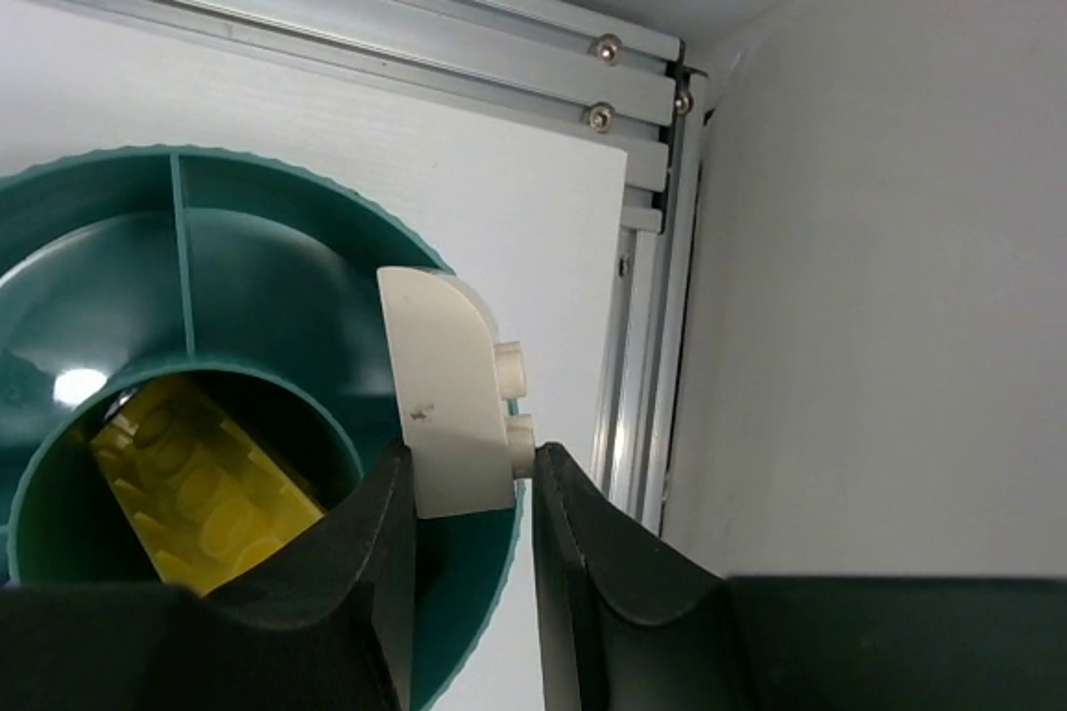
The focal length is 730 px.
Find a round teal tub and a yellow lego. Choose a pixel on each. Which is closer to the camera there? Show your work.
Round teal tub: pixel (96, 274), depth ≈ 20.3 cm
Yellow lego: pixel (211, 506), depth ≈ 15.5 cm
Depths: 15.5 < 20.3
Answer: yellow lego
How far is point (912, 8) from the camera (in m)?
0.24
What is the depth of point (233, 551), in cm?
14.6
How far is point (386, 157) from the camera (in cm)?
25.8
